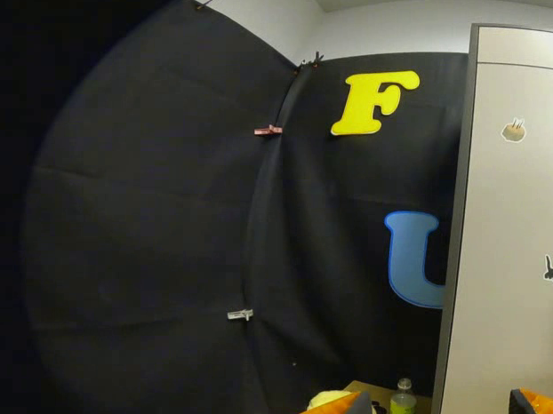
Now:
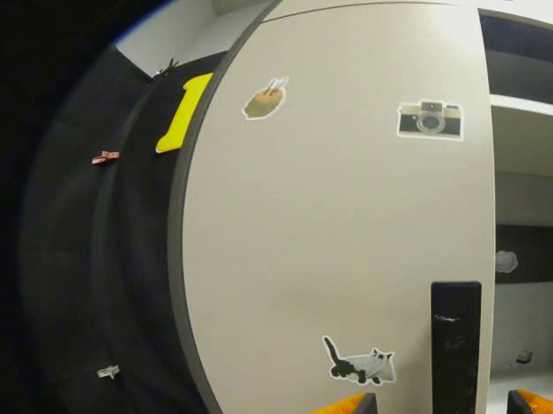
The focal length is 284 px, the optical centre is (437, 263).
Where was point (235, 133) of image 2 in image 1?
[499, 149]
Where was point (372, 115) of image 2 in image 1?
out of view
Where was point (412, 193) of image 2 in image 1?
out of view
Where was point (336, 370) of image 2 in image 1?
[547, 275]
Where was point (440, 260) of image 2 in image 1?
out of view
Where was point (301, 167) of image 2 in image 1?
[542, 174]
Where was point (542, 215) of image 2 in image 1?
out of view
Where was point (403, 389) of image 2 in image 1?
out of view
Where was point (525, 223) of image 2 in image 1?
out of view
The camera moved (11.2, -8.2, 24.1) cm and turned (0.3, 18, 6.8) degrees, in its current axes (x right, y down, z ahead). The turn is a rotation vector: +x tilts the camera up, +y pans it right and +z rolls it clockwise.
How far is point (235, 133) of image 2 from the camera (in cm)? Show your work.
Same point in image 1: (499, 149)
Lens distortion: too large to triangulate
Depth ≈ 16.9 cm
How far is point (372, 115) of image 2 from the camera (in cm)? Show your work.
Same point in image 1: out of view, so can't triangulate
Depth ≈ 18.8 cm
